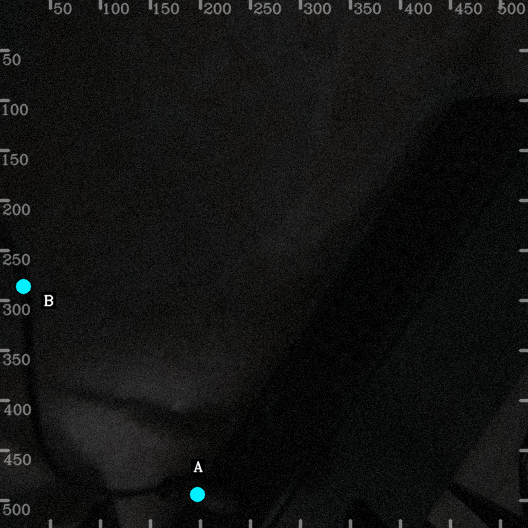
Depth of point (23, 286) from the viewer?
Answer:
70 millimetres
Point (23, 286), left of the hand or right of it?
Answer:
Left
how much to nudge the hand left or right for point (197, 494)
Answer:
8 millimetres to the left
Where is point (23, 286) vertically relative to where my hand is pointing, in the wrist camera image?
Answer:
59 millimetres up
